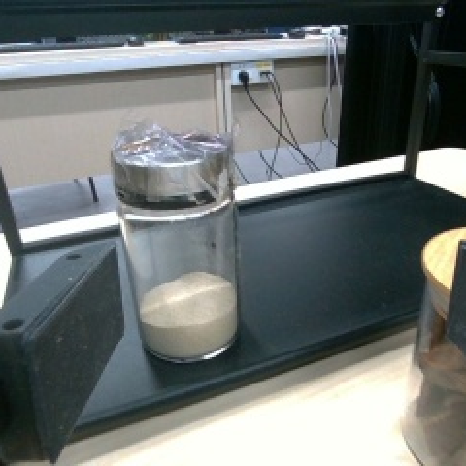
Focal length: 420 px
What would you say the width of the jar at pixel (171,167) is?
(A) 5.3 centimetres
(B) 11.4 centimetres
(A) 5.3 centimetres
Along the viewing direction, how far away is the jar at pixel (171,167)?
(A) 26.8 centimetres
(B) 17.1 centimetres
(B) 17.1 centimetres
